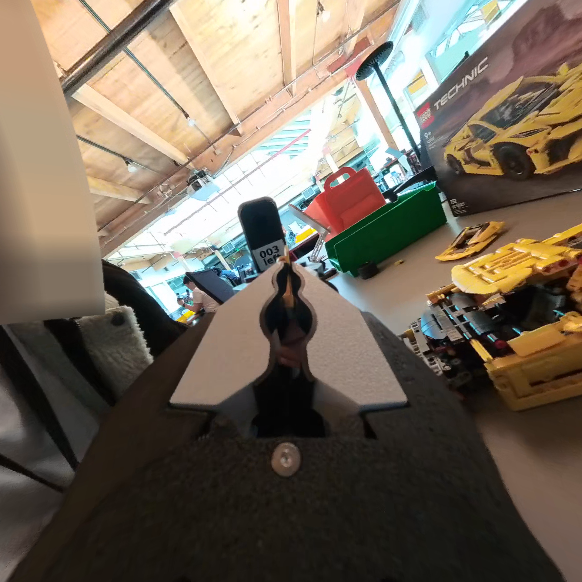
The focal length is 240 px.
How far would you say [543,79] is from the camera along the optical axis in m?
0.34

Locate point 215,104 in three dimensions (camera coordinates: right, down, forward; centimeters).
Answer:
(-126.1, -309.3, 405.5)

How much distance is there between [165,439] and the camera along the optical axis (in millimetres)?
56

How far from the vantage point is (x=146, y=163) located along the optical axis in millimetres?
4370

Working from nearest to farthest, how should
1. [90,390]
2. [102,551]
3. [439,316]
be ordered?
[102,551] < [439,316] < [90,390]

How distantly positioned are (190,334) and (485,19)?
6436 millimetres

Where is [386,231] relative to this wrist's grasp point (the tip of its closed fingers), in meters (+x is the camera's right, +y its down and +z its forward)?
(0.237, -0.132, 0.449)

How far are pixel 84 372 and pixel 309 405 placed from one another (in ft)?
0.83

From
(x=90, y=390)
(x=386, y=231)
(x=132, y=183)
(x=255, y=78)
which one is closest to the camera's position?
(x=90, y=390)

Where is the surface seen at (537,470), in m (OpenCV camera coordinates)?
(0.130, 0.094, 0.128)

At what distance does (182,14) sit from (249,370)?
11.910 feet

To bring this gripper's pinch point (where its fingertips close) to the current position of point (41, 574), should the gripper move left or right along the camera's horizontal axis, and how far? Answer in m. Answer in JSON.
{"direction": "left", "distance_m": 0.039}

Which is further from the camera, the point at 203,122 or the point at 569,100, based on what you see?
the point at 203,122

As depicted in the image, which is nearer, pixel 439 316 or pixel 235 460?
pixel 235 460

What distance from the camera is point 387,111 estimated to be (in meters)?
4.97

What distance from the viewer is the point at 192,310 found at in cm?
362.7

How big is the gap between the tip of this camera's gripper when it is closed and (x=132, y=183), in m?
5.76

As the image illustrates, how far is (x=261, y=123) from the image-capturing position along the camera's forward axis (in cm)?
480.1

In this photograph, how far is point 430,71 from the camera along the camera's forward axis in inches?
184.55

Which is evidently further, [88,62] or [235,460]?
[88,62]

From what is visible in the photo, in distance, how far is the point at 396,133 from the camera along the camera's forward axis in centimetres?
492.6

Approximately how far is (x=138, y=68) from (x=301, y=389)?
4.05m

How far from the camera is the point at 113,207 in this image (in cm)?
474.0

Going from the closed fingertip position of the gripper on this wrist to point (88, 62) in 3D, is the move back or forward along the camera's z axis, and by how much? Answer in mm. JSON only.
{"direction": "forward", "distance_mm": 1905}

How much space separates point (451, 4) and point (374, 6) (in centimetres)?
120.6

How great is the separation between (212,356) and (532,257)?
0.716 feet

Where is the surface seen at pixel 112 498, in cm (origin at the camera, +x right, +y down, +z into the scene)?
(-3.2, 3.8, 4.5)
